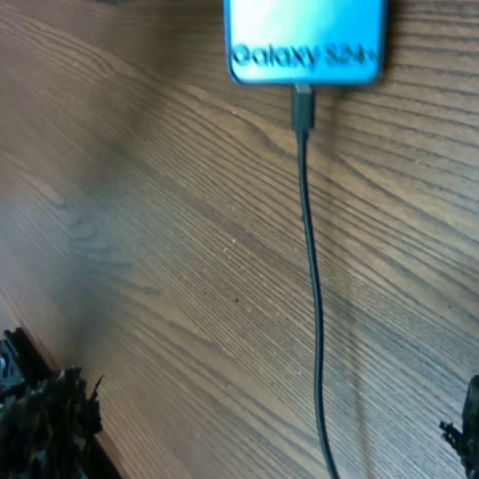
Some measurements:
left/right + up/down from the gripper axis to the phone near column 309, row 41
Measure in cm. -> right: 1.1 centimeters / up: 7.1 centimeters
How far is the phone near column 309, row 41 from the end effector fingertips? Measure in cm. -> 16.7 centimeters
